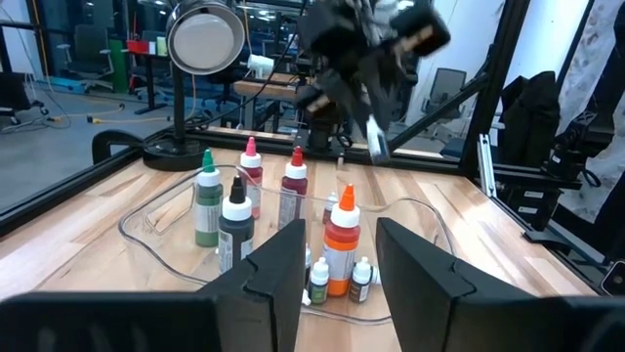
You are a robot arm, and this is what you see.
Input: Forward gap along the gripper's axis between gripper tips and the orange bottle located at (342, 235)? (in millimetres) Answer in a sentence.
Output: Along the tool axis, the orange bottle located at (342, 235) sits beyond the tool tip by 177 millimetres.
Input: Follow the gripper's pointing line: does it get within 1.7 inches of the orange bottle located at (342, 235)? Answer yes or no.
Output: No.
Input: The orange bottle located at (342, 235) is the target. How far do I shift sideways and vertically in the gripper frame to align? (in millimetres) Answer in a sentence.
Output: To line the gripper up with the orange bottle located at (342, 235) in its own frame, it should move 16 millimetres right and 102 millimetres down.
